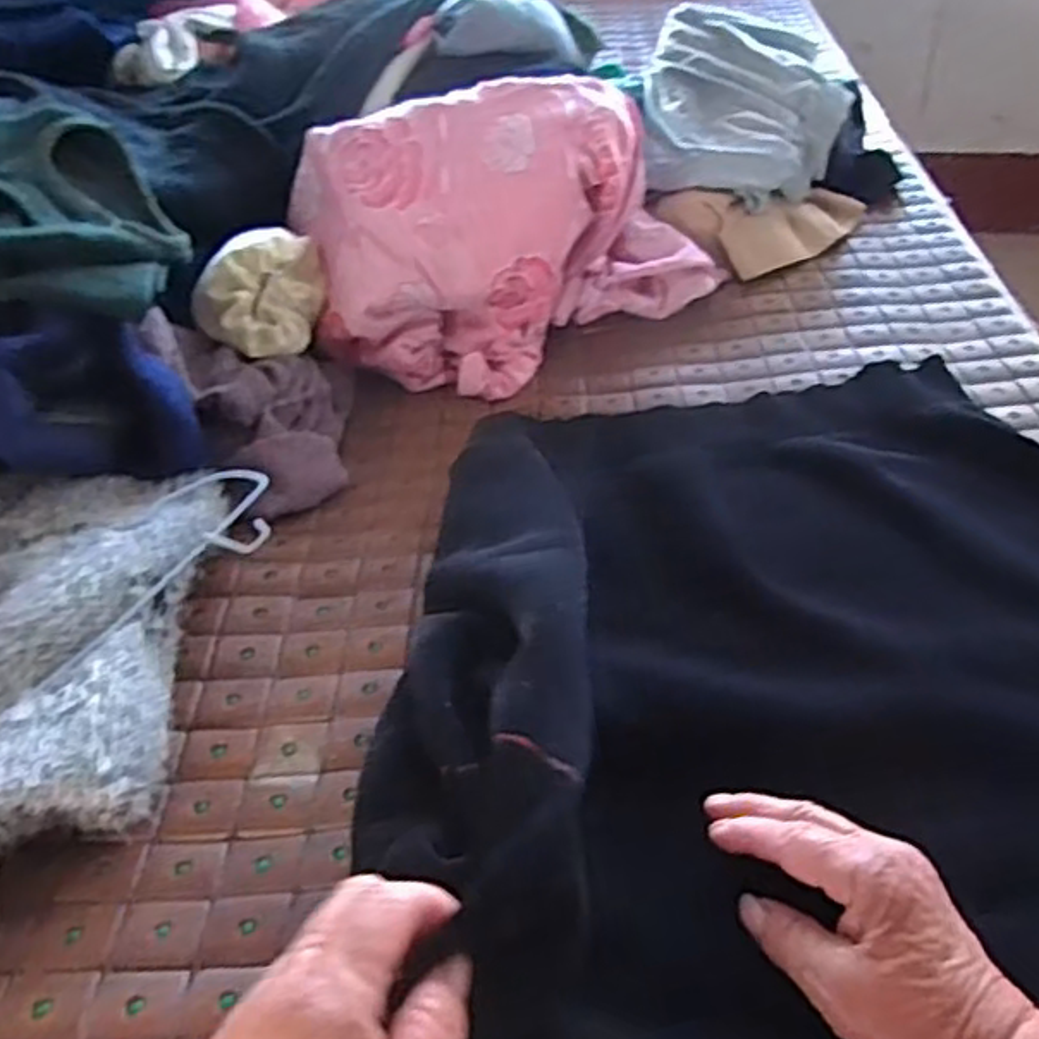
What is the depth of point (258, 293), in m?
0.707
